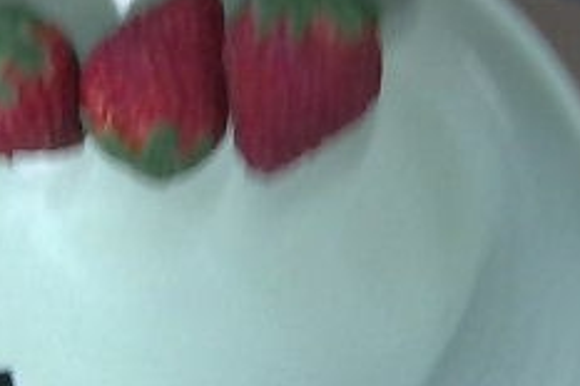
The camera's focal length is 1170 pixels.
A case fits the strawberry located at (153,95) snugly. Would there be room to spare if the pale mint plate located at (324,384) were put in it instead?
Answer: No.
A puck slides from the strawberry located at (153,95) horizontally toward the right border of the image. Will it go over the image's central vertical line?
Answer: Yes.
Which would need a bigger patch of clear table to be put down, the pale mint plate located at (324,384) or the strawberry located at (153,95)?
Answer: The pale mint plate.
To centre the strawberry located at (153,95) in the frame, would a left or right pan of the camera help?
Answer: Left.
